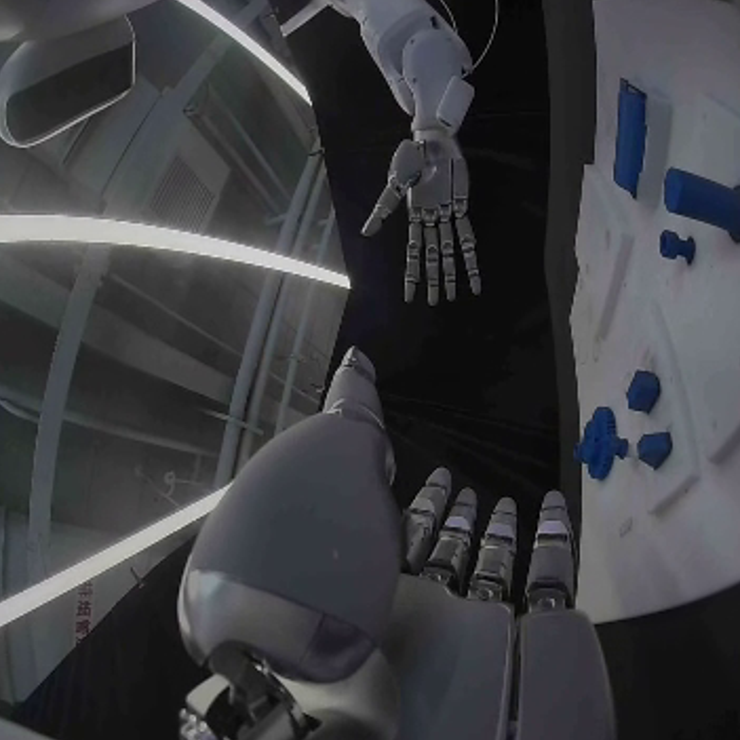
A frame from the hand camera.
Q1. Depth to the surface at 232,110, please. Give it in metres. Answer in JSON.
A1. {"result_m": 2.21}

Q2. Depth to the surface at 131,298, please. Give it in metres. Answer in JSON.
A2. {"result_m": 1.80}

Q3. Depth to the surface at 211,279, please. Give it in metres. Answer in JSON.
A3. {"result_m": 2.43}

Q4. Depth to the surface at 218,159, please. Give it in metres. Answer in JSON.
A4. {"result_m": 2.27}

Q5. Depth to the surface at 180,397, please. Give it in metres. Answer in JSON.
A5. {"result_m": 2.30}

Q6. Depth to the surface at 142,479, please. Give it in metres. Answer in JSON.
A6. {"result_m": 2.00}

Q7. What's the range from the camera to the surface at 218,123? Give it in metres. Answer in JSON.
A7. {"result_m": 2.12}

